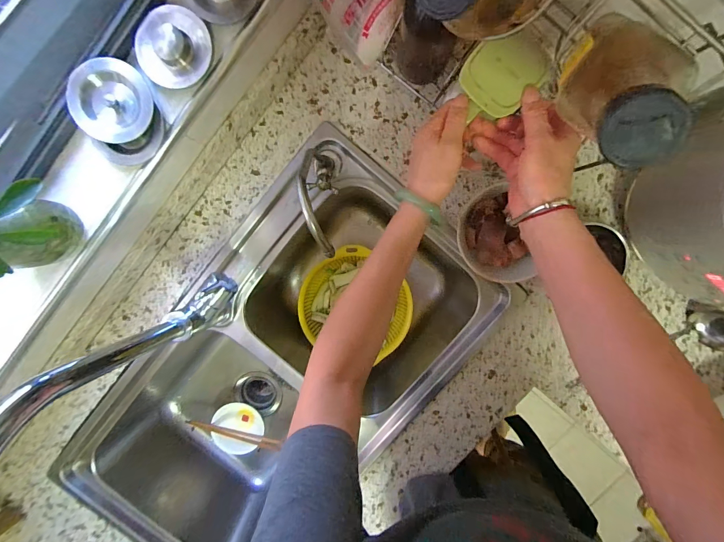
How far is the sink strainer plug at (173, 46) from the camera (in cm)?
37.1
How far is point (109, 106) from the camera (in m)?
0.36
